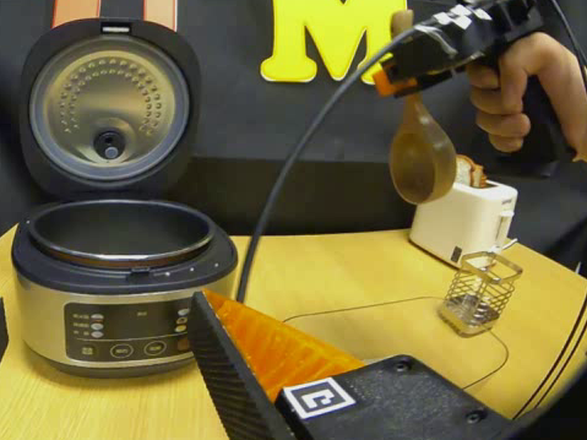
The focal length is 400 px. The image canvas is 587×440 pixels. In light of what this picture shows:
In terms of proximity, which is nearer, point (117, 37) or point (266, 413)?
point (266, 413)

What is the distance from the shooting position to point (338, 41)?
68.1cm

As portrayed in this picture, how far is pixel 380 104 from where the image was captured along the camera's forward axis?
0.739 meters

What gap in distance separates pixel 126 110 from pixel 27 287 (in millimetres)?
261

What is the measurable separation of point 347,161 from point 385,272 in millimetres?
264

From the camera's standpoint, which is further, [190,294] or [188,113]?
[188,113]

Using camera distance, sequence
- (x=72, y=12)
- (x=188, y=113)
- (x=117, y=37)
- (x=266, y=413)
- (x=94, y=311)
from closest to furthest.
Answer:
(x=266, y=413), (x=94, y=311), (x=117, y=37), (x=188, y=113), (x=72, y=12)

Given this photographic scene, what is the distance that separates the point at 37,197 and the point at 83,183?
442mm

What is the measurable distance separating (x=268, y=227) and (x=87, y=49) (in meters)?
0.560

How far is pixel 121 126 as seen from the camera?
409mm

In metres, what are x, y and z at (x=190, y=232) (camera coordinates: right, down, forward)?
(-0.097, 0.013, 0.363)

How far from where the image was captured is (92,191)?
0.403 metres

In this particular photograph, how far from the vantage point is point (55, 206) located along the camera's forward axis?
360 mm

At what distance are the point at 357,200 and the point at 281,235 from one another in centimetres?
17.9

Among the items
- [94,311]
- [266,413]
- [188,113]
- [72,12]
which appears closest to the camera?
[266,413]

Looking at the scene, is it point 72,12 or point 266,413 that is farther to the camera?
point 72,12

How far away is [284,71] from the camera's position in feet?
2.282

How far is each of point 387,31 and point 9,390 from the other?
840 mm

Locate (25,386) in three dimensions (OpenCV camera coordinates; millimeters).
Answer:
(-210, 191, 266)

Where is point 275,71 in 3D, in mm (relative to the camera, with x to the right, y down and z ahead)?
(-20, -311, 693)

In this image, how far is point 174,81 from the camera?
1.292 ft

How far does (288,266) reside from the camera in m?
0.668

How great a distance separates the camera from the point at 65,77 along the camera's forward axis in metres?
0.339
